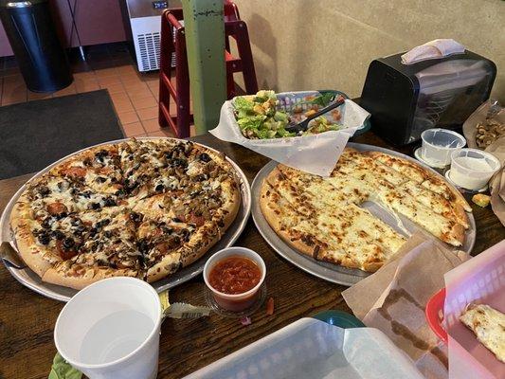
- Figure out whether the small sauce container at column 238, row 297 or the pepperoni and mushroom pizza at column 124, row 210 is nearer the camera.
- Pretty sure it's the small sauce container.
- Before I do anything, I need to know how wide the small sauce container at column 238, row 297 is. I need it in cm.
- roughly 7.7 cm
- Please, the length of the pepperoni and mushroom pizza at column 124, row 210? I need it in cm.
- Around 35.4 cm long.
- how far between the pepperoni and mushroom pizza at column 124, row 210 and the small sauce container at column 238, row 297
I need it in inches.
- Approximately 10.7 in.
